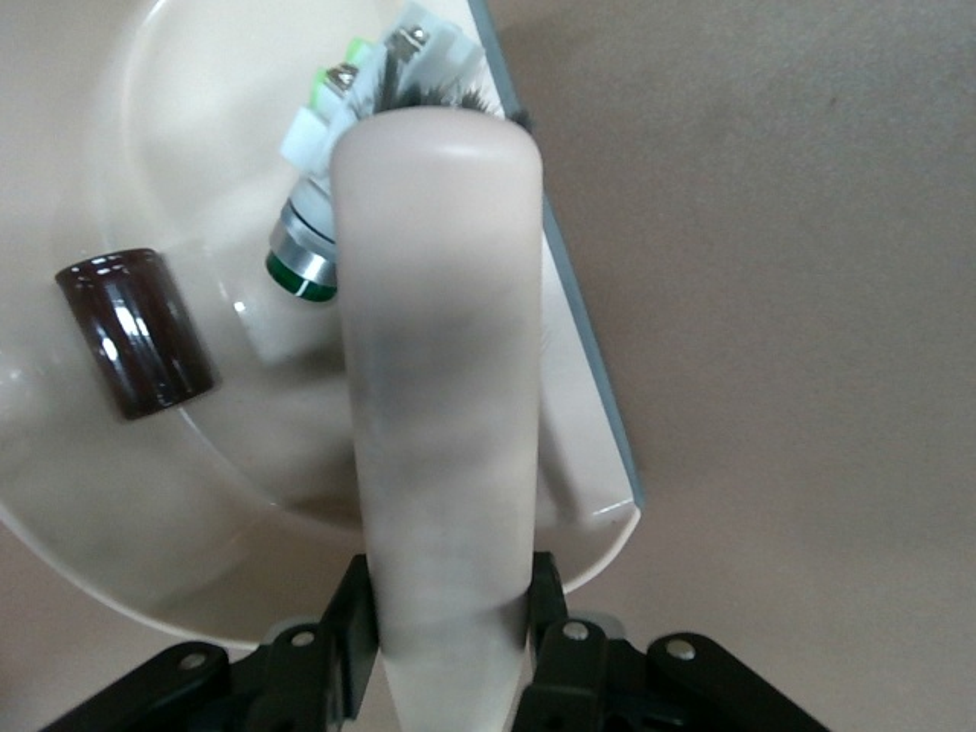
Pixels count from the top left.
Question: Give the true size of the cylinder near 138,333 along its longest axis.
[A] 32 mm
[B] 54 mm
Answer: B

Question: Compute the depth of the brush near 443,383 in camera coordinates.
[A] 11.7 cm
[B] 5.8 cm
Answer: A

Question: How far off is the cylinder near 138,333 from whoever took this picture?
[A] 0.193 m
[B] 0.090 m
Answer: A

